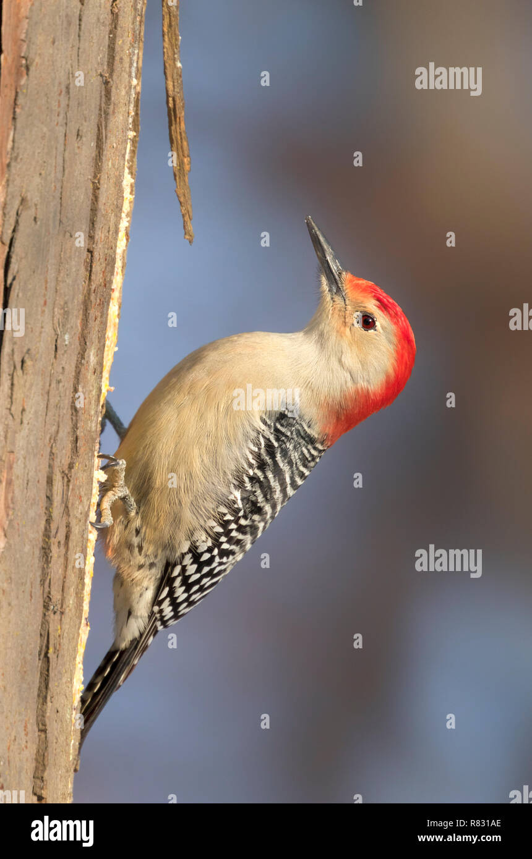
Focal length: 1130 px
**Depth estimate for the woodpecker at column 235, row 453, please. I need it in inches.**
about 14.8 in

**How much more distant than point column 69, row 27 is point column 210, row 554, in inches?**
about 4.1 in

**What's the straight distance from the woodpecker at column 235, row 453 over to point column 57, row 223, in inches?**
about 4.8 in

**How far is point column 57, row 223 from me, looking through this camera, in inches?**
about 10.8 in

